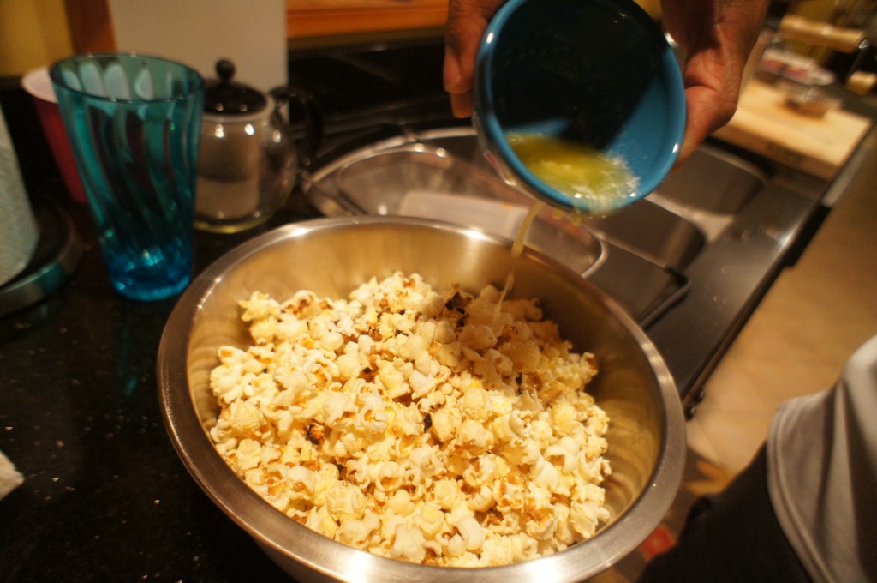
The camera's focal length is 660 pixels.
### How much distance separates the camera from the spot at pixel 715,32? Reply in plain English.
It's about 41.2 centimeters away.

### What depth does the camera see the pink cup at? Reply in plain English.
Roughly 47.6 centimeters.

### Tell me whether the teal drinking glass is closer to the camera than the spot at pixel 35,174.
Yes

### Which is closer to the camera if you compare the spot at pixel 0,87 and the spot at pixel 26,367? Reply in plain English.
The spot at pixel 26,367 sits closer.

### How far is the pink cup at 55,129 away from the spot at pixel 0,87? Reply in plain English.
It comes to 4.9 centimeters.

